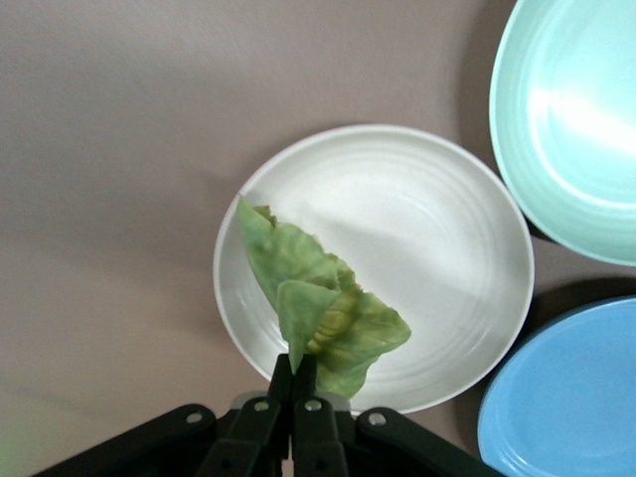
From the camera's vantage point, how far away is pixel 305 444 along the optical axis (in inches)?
3.65

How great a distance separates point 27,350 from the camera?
0.314 meters

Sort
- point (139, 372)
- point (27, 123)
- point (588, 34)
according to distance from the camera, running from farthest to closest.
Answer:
point (139, 372) → point (27, 123) → point (588, 34)

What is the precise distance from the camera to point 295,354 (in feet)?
0.474

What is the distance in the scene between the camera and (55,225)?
27.5 cm

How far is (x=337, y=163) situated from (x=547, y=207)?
12.6 centimetres

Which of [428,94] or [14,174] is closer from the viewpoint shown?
[428,94]

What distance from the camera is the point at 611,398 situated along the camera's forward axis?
0.911 ft

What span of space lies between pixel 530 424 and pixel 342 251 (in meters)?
0.197

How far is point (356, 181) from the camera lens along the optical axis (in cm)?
23.7

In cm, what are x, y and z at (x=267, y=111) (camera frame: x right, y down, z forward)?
(-3.3, -8.1, 23.8)

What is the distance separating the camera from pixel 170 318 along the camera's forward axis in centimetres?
29.2

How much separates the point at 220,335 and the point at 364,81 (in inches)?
8.10

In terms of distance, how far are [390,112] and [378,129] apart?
0.092 feet

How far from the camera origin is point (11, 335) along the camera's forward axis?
310mm

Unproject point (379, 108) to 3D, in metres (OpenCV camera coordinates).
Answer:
(0.035, -0.081, 0.232)

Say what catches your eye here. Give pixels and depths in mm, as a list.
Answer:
- blue plate [566,398]: 280 mm
- green wrinkly lettuce [318,309]: 145 mm

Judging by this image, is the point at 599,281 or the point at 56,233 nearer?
the point at 599,281
